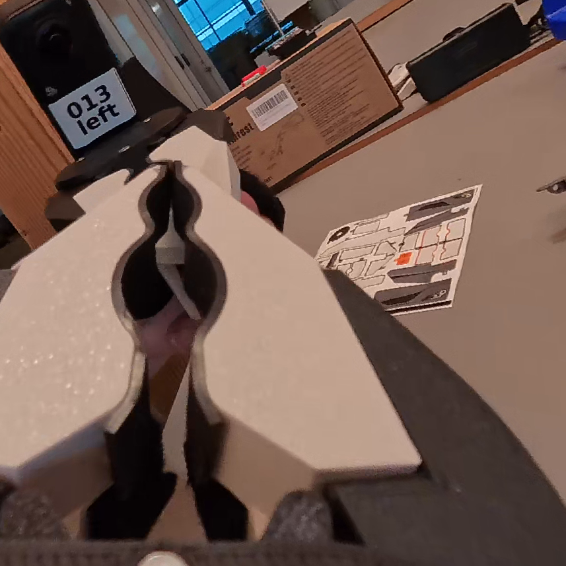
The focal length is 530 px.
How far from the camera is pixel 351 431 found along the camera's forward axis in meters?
0.074

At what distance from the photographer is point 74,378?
7.2 cm

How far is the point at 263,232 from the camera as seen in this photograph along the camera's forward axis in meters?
0.106

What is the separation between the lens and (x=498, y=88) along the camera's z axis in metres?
0.647

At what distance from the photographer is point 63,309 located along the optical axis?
0.081m
